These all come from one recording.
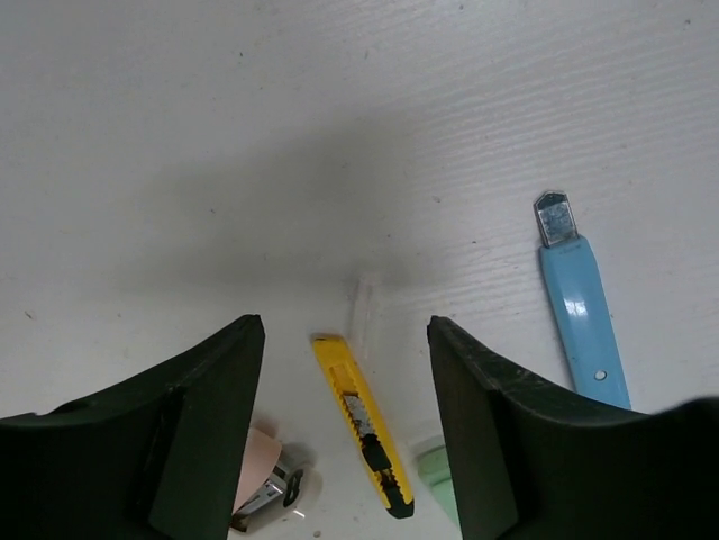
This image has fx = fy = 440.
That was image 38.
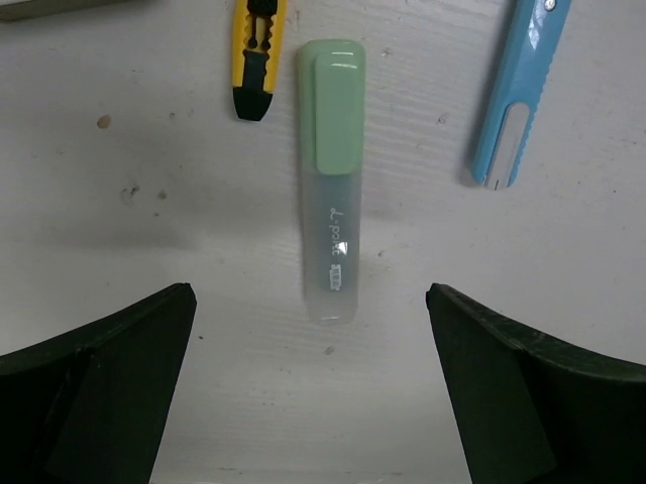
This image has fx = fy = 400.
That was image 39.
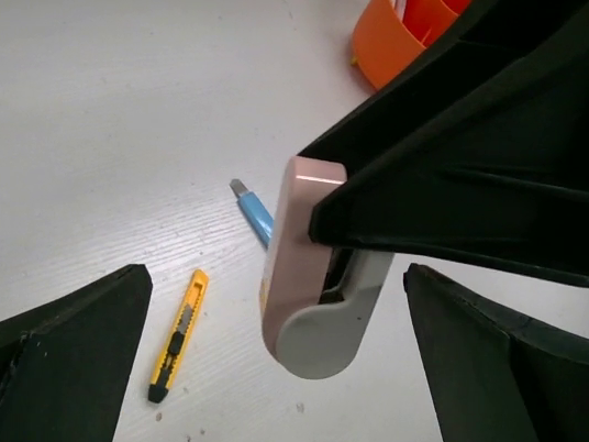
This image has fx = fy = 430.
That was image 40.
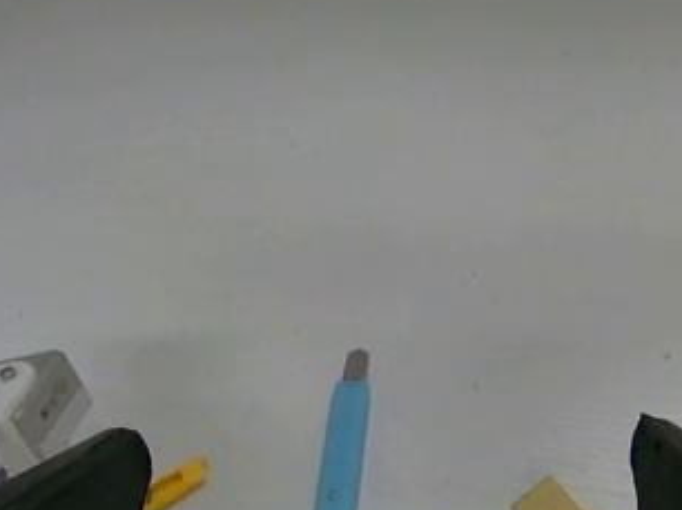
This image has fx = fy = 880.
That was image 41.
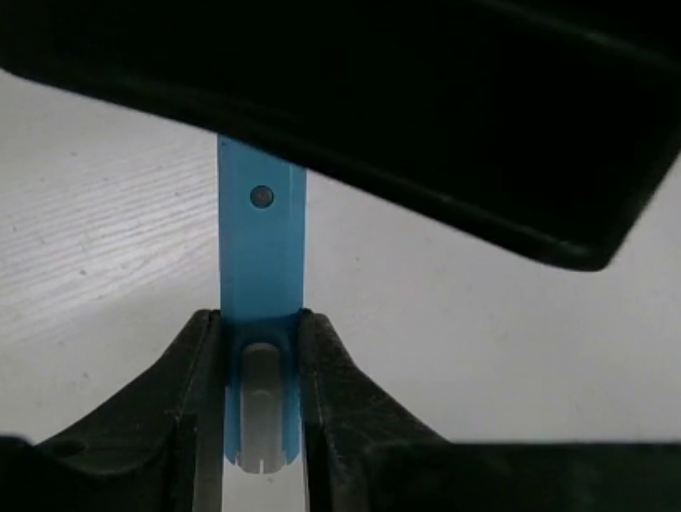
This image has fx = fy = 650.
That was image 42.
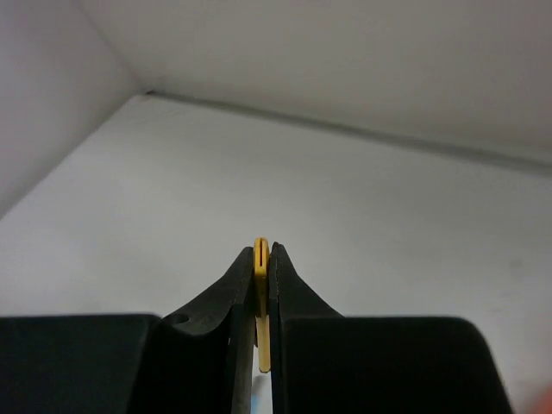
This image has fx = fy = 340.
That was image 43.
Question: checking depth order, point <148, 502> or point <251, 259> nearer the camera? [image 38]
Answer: Point <148, 502> is closer to the camera.

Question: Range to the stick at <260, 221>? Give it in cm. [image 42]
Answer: I'd estimate 13.3 cm.

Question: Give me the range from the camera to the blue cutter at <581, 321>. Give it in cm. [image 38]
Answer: I'd estimate 16.1 cm.

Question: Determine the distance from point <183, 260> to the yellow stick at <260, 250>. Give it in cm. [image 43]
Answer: Close to 35.9 cm.

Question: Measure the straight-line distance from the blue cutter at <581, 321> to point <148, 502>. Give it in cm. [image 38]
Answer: roughly 14.8 cm

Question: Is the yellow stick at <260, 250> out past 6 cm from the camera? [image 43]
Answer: yes

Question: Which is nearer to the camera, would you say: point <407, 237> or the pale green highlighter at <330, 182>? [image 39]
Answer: The nearer one is the pale green highlighter at <330, 182>.

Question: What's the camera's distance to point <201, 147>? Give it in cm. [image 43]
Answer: Its depth is about 61.0 cm.

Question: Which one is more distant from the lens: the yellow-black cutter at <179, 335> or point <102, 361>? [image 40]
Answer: That's the yellow-black cutter at <179, 335>.

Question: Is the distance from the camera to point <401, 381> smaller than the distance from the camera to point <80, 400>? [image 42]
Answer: no

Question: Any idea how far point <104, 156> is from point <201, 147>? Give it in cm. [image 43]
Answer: Best guess: 24.0 cm.

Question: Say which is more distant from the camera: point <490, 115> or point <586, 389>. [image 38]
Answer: That's point <586, 389>.

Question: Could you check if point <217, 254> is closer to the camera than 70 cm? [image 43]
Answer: yes

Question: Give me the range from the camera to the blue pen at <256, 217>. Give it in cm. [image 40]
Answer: The depth is 38.2 cm.

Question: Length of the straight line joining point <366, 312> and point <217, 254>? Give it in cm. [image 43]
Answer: Around 20.6 cm, point to point.

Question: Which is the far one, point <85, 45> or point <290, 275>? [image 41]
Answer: I'd go with point <85, 45>.

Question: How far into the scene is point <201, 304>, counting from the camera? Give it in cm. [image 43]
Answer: 8.4 cm or so.

